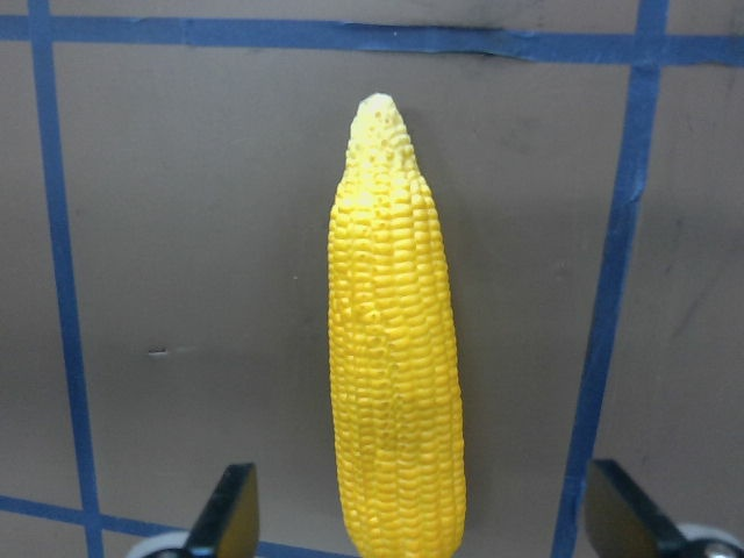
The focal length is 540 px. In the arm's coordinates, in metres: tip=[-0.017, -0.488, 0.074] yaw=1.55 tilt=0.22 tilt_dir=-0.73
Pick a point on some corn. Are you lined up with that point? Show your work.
Corn: at (396, 401)
Where the gripper would land: (423, 416)
Gap right in the image: about -0.009 m
Gap up in the image: about 0.006 m
Image right, in the arm's axes = (cos(yaw), sin(yaw)) = (cos(1.55), sin(1.55)) = (0.021, 1.000)
Image up, in the arm's axes = (-sin(yaw), cos(yaw)) = (-1.000, 0.021)
Move = gap right * image right + gap up * image up = -0.009 * (0.021, 1.000) + 0.006 * (-1.000, 0.021) = (-0.006, -0.009) m
New position = tip + move = (-0.017, -0.488) + (-0.006, -0.009) = (-0.023, -0.497) m
Distance to move = sqrt((-0.006)^2 + (-0.009)^2) = 0.011 m
Lined up (within 0.02 m)? 0.011 < 0.02, so yes
